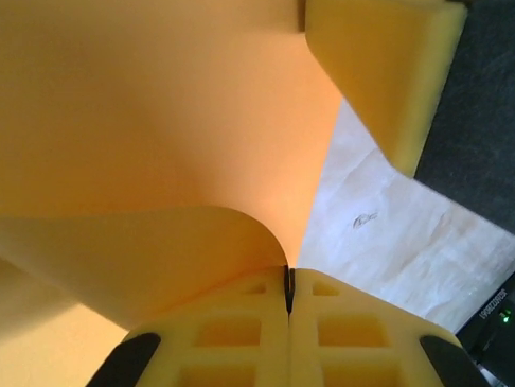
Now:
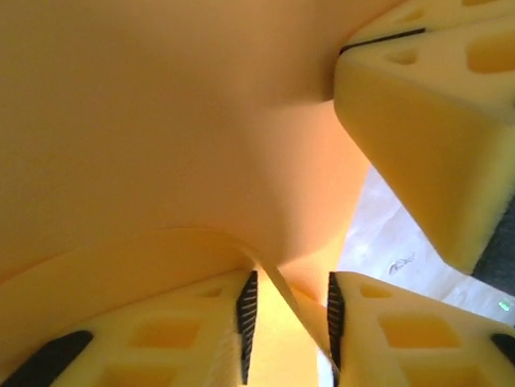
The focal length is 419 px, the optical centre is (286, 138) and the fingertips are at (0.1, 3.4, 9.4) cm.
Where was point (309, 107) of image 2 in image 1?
[286, 39]
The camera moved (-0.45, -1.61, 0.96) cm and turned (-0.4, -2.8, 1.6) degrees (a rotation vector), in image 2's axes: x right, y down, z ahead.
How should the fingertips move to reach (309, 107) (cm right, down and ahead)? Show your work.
In image 1: (286, 39)
Lens distortion: small
Corrected for the turn = (286, 39) rotated by (0.4, 2.8, -1.6) degrees = (304, 36)
Parallax in y = 36 - 107 = -71 px
Pixels from centre = 36 - 138 = -102 px
Depth = (focal length · move down - pixels from centre · move ahead) / parallax = (419 · (-1.61) - (-102) · 0.96) / (-71) = (-674.59 - (-97.92)) / (-71) = -576.67 / (-71) = 8.1 cm
Right of the camera = (x - centre x) · depth / focal length = (309 - 286) · 8.1 / 419 = 0.4 cm
Down from the camera = (y - centre y) · depth / focal length = (107 - 138) · 8.1 / 419 = -0.6 cm
Offset = (right, down, depth) - fingertips = (0.4, -0.6, 8.1) - (0.1, 3.4, 9.4) = (0.3, -4.0, -1.3) cm
Is that point where the fingertips would close? no
